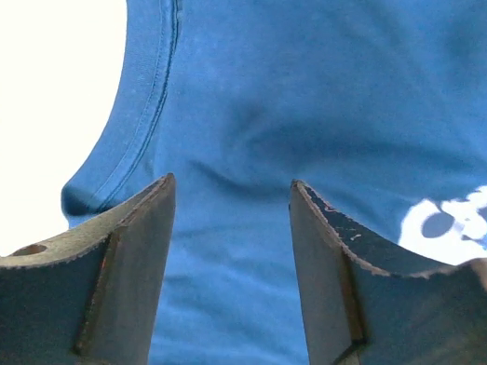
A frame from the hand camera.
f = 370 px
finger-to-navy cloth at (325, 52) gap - 10.4 cm.
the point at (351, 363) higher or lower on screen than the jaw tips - Lower.
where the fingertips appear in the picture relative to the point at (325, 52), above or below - Below.
